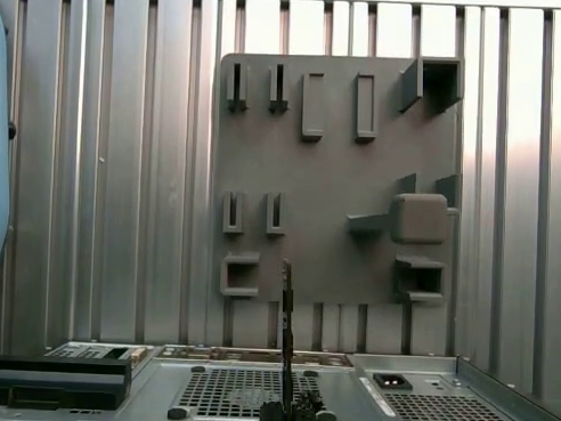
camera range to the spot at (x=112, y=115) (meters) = 0.401
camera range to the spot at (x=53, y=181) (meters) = 0.394
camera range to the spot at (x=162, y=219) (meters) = 0.397
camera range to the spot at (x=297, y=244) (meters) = 0.396
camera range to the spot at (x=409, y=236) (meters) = 0.260
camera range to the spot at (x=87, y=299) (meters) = 0.389
